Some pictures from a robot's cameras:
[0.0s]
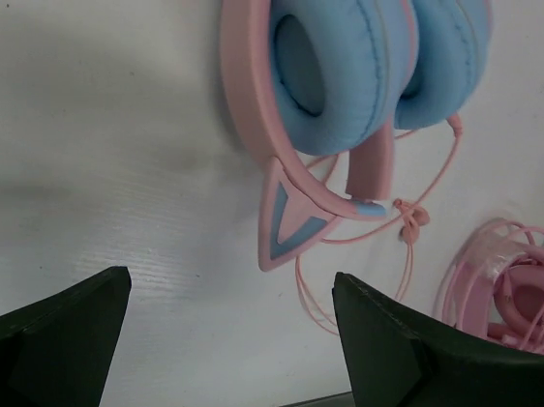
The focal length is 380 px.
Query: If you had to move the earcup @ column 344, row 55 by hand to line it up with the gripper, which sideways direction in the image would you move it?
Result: left
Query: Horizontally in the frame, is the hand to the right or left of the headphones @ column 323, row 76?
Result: left
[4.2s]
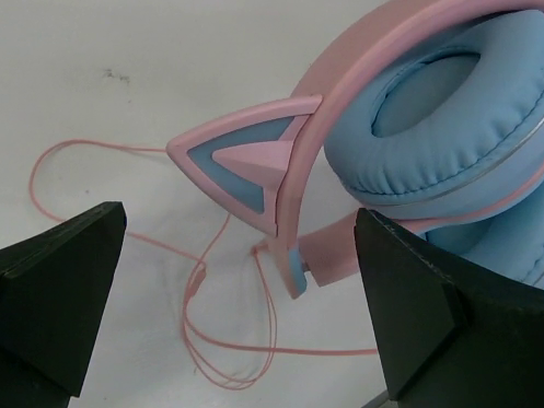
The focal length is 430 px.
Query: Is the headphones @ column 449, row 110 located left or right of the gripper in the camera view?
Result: right
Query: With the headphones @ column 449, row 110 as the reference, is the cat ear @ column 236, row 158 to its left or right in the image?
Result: left
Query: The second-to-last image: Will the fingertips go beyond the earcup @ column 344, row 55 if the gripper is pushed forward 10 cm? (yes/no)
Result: yes
